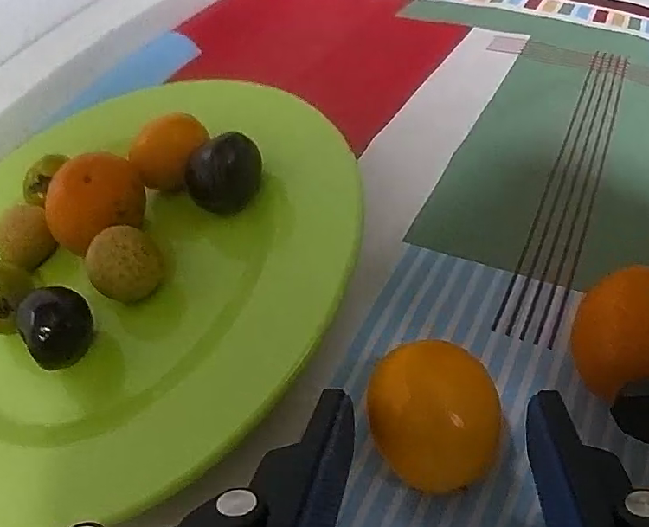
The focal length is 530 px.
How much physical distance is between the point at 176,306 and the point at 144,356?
0.068 ft

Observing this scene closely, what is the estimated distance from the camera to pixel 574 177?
0.634ft

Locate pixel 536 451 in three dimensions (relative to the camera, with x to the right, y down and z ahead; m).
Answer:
(0.045, 0.041, 0.104)

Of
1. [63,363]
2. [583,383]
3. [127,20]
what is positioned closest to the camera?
[583,383]

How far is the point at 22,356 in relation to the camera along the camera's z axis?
175 mm

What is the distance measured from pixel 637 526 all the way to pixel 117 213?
183 millimetres

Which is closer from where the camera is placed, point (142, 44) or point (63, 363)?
point (63, 363)

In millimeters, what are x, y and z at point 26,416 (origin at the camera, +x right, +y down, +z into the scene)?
(-105, 50, 157)

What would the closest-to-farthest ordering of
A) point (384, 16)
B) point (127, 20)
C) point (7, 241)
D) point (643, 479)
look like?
point (643, 479) < point (7, 241) < point (127, 20) < point (384, 16)

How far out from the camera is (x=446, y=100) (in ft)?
0.797

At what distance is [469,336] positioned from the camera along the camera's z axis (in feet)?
0.508

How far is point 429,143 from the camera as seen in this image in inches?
8.73

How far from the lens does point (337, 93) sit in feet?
0.858

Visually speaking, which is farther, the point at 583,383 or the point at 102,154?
the point at 102,154

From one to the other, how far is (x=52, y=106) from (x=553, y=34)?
302 mm

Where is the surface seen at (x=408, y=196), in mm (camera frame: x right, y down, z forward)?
(32, -26, 201)

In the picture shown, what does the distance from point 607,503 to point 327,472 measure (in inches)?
1.93

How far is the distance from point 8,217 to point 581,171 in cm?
23.9

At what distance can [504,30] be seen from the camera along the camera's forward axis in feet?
0.958

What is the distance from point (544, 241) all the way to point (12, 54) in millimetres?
292

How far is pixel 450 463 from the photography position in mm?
110

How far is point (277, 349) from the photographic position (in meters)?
0.144

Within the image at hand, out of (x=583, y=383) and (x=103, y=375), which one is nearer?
(x=583, y=383)
